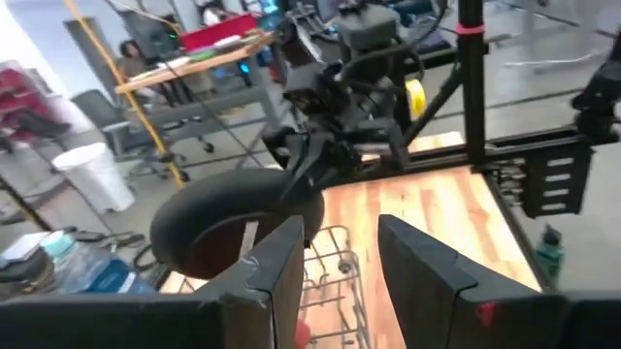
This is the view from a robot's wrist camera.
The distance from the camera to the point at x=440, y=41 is 1.172 metres.
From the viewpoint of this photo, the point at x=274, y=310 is 0.066 metres away.
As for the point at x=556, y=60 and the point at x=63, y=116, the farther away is the point at x=63, y=116.
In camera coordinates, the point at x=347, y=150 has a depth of 0.315 metres.
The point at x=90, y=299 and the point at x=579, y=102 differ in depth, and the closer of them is the point at x=90, y=299.
